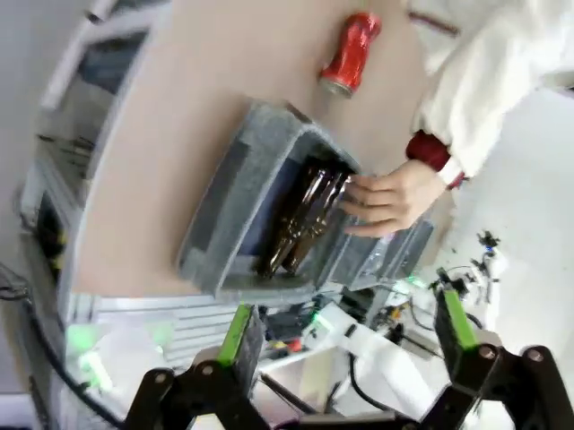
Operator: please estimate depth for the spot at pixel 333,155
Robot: 18.4 in
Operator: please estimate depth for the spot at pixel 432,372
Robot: 119.6 in
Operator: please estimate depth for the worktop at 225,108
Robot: 13.2 in
